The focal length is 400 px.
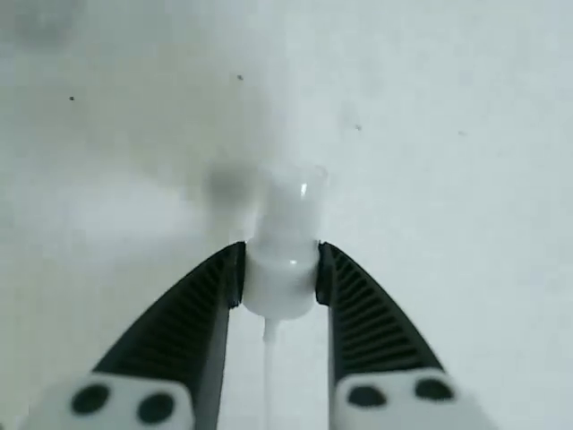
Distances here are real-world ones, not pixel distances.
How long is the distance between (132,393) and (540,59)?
0.17 metres

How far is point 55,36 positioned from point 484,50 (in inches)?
5.85

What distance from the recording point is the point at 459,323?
193 mm

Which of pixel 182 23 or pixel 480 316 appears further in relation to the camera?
pixel 480 316

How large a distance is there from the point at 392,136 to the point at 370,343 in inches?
3.52

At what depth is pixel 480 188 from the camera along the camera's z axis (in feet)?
0.55

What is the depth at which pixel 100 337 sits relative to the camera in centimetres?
17.3

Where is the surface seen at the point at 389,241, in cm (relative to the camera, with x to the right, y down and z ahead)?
(4.1, 1.1, 17.3)

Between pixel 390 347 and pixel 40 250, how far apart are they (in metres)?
0.14

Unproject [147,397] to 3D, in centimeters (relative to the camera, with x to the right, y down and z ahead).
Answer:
(-2.6, 3.2, 7.2)

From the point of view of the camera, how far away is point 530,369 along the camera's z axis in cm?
20.9

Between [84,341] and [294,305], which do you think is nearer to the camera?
[294,305]

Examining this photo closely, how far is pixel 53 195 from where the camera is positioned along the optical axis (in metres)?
0.15

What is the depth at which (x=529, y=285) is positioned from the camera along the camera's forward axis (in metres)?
0.19

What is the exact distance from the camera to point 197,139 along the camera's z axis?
0.491 ft

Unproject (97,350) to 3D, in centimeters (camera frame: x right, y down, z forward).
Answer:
(-8.5, 5.9, 17.5)

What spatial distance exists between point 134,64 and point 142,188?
0.04 m

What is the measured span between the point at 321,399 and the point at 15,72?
18.6 cm

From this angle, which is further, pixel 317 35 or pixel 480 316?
pixel 480 316

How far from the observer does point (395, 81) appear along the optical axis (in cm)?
14.9

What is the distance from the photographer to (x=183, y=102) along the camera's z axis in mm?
144
